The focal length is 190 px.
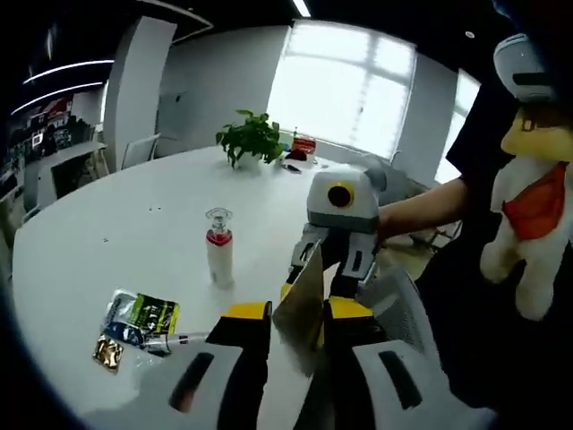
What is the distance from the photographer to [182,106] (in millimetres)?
2472

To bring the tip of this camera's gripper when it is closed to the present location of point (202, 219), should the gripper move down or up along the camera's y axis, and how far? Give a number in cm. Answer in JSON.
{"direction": "up", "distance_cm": 3.5}

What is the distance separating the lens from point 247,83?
7.105ft

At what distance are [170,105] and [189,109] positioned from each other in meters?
0.544

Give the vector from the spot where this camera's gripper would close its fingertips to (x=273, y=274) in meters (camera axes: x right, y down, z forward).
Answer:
(-0.038, 0.090, 0.299)

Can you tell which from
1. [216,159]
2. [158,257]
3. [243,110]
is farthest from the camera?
[216,159]

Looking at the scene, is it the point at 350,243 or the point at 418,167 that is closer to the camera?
the point at 350,243

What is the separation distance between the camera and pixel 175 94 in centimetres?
239.5

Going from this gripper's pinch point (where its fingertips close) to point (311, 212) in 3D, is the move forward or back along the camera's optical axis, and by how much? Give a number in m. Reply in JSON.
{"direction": "forward", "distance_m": 0.086}

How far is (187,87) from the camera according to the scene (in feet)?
7.609

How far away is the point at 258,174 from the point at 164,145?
309.6 centimetres

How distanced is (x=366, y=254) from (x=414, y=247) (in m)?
2.648

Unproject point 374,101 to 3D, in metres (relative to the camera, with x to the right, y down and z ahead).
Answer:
(1.059, -1.420, 1.915)

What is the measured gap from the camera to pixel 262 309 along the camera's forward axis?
99 millimetres

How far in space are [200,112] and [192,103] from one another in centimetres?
28.4

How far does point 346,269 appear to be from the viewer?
0.164 metres

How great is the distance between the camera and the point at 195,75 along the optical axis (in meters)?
2.216

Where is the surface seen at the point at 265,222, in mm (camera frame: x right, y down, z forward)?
(-82, 27, 612)

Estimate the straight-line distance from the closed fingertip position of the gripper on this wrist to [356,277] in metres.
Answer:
0.068

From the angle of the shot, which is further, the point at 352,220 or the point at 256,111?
the point at 256,111

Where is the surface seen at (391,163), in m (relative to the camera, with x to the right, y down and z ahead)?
(1.277, -0.641, 2.096)

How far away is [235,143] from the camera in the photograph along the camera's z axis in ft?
3.068

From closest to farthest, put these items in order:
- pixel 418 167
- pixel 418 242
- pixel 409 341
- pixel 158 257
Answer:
pixel 409 341 → pixel 158 257 → pixel 418 167 → pixel 418 242

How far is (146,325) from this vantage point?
21.7 centimetres

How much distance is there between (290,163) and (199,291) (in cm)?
121.9

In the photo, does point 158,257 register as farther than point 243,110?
No

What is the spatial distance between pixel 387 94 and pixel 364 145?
78.5 centimetres
